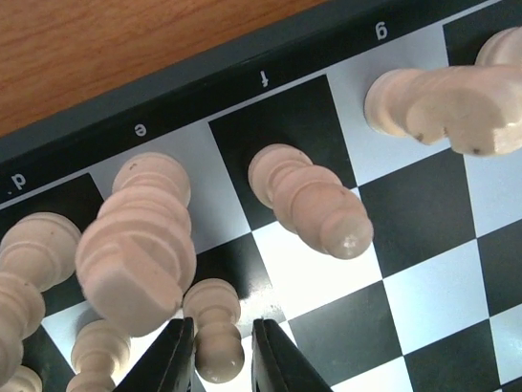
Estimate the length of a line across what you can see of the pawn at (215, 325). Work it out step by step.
True span: about 2.6 cm
Edge pixels: (205, 280), (227, 380)
Span in the image = sqrt((227 - 205)^2 + (380 - 280)^2) = 102 px
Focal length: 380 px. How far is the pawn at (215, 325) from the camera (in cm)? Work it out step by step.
Depth = focal length * true span / span in the image = 380 * 2.6 / 102 = 9.7 cm
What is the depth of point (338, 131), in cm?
9.6
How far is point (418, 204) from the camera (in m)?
0.106
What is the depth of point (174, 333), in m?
0.081
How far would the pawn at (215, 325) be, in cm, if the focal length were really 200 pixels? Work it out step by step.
Depth = focal length * true span / span in the image = 200 * 2.6 / 102 = 5.1 cm
